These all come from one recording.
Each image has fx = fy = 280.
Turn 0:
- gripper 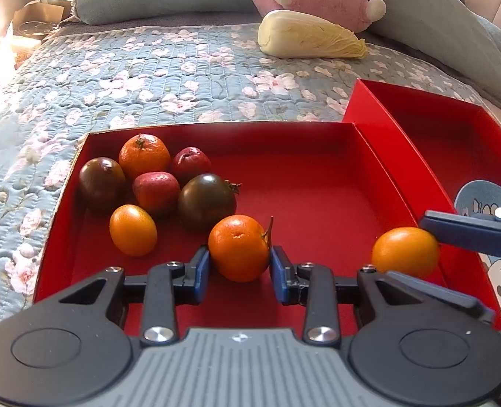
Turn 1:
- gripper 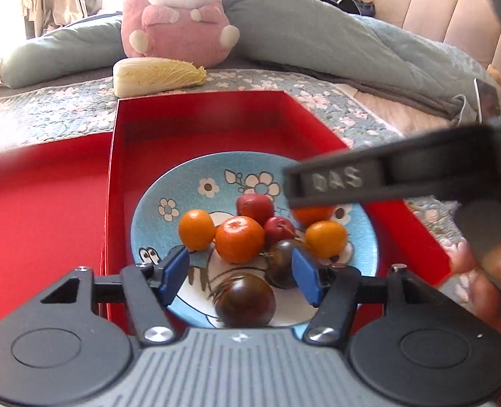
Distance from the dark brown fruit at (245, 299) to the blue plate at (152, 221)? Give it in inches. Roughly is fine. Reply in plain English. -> ~4 inches
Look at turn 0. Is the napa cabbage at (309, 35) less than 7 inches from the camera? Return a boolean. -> false
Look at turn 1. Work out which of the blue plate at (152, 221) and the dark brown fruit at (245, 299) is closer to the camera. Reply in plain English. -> The dark brown fruit is nearer.
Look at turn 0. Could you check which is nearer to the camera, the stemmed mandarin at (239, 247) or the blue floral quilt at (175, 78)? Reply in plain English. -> That's the stemmed mandarin.
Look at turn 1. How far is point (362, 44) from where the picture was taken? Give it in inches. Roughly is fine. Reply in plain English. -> Depth: 26 inches.
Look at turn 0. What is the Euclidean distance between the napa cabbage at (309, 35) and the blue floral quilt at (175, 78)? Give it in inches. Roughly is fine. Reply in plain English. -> It comes to 9 inches.
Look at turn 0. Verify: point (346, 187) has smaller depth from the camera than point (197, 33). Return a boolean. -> true
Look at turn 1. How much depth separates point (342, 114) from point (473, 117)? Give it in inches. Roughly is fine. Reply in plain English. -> 4 inches behind.
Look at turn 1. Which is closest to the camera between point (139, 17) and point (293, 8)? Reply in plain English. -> Point (139, 17) is nearer.
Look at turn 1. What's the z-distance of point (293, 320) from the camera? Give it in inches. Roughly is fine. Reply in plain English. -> Point (293, 320) sits about 7 inches away.
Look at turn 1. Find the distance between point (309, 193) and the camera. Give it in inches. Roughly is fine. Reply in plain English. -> 5 inches or so.
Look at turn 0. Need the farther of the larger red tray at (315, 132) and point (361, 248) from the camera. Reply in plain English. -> I think the larger red tray at (315, 132).
